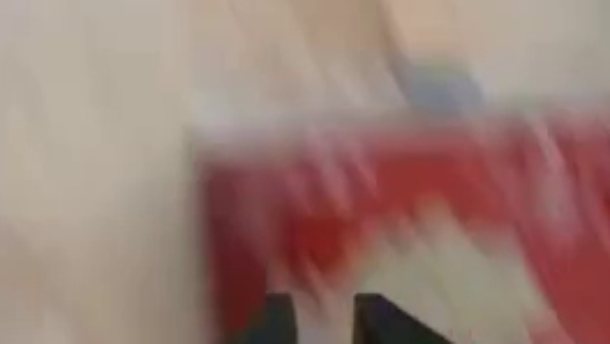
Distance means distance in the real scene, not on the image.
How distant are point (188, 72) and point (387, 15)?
49 mm

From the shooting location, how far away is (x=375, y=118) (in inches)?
6.80

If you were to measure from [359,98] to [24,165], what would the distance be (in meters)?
0.07

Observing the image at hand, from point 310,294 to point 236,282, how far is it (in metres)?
0.02

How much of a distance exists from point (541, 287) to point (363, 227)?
4.1 cm

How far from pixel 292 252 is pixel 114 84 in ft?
0.17

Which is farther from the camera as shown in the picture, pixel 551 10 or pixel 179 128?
pixel 551 10

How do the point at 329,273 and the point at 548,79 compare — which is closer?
the point at 329,273

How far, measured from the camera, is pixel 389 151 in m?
0.15

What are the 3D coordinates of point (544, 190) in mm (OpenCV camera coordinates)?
(50, 4, 161)

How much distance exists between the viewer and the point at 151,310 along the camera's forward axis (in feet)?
0.51

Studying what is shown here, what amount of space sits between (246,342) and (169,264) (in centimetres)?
7.4

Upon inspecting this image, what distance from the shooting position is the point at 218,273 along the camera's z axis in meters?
0.15

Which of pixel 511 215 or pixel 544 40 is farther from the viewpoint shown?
pixel 544 40

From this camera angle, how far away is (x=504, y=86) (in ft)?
0.60

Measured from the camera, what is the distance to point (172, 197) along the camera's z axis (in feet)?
0.52

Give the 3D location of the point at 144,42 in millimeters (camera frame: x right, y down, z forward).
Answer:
(-35, -28, 161)

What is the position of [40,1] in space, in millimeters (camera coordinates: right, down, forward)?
(-57, -36, 156)

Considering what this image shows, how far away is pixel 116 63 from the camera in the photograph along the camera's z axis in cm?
15.9

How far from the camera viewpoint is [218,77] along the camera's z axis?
0.540 feet

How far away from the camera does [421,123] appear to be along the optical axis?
175 mm
